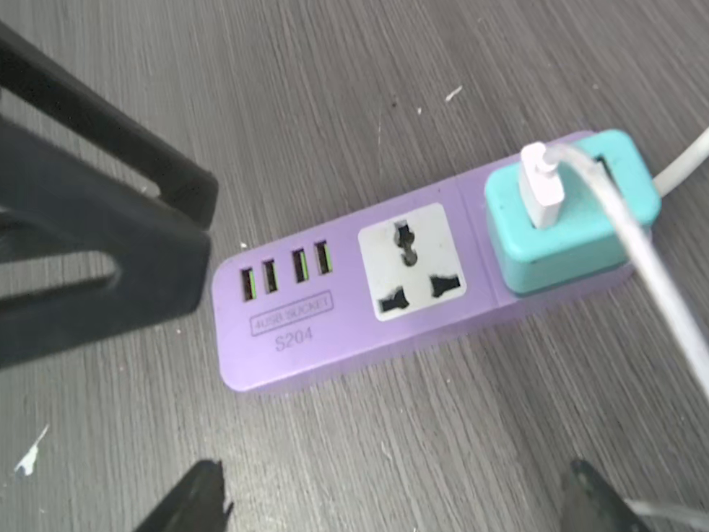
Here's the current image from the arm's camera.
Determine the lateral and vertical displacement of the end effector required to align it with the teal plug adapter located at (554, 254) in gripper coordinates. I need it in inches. right by 1.4 in, up by 0.9 in
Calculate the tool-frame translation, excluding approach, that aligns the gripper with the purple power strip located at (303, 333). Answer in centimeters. left by 3.9 cm, down by 2.7 cm
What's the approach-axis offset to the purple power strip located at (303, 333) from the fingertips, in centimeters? approximately 7.3 cm
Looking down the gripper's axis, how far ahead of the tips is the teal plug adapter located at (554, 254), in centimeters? approximately 4.2 cm
